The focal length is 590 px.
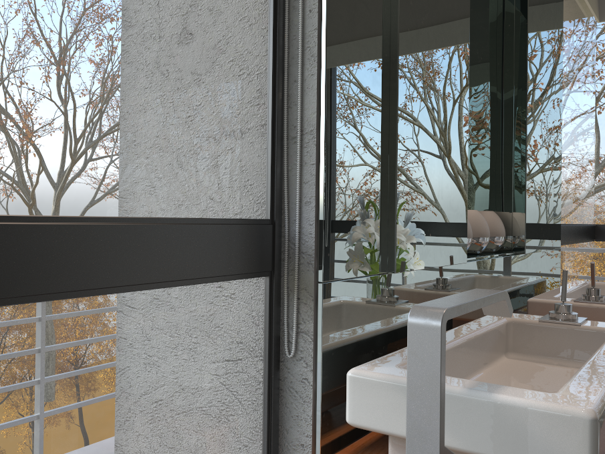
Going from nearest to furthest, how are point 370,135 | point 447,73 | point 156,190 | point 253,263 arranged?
point 253,263
point 370,135
point 447,73
point 156,190

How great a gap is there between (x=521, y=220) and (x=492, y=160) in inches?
8.8

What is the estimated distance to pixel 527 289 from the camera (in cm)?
199

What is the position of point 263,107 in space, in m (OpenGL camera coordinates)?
(-0.33, 1.01, -5.00)

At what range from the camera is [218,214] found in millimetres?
5082

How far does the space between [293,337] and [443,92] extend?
673 mm

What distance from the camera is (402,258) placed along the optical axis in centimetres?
115

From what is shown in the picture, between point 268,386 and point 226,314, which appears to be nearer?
point 268,386

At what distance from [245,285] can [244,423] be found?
3.58ft

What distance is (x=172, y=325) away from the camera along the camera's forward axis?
5.13 metres

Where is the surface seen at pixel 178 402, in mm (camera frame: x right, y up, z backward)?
(-985, -1388, -4743)

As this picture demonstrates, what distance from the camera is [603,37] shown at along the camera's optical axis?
18.1ft

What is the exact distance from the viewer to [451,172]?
136 cm

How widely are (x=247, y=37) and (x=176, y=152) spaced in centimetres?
120

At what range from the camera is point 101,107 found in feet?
62.0

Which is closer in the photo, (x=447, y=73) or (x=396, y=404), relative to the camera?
(x=396, y=404)

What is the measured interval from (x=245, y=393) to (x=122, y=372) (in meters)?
1.20

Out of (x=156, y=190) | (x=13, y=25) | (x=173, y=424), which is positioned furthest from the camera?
(x=156, y=190)

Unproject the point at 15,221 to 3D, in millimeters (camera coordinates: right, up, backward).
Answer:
(-299, 6, -622)

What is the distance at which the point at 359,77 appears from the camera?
1.04m

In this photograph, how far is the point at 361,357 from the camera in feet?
3.48

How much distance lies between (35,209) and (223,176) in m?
15.9

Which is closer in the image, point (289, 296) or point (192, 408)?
point (289, 296)
